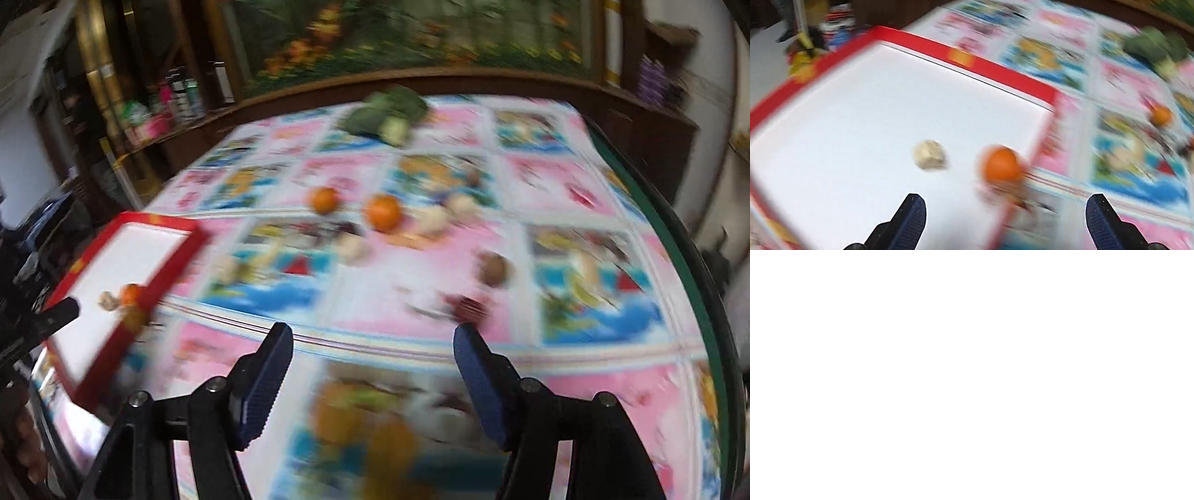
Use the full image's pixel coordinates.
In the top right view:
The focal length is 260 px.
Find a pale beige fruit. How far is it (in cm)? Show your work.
Pixel: (928, 155)
Edges: (927, 139), (930, 170)
Size in pixels = sqrt((930 - 927)^2 + (170 - 139)^2) = 31 px
Physical size ≈ 2.6 cm
Depth = focal length * physical size / size in pixels = 260 * 2.6 / 31 = 21.8 cm
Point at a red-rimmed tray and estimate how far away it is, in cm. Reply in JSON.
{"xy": [1009, 72], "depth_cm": 28.6}
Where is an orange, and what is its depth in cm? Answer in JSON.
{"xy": [1002, 162], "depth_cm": 18.7}
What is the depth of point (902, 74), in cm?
28.6
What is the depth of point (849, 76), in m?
0.266
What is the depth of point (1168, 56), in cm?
40.3
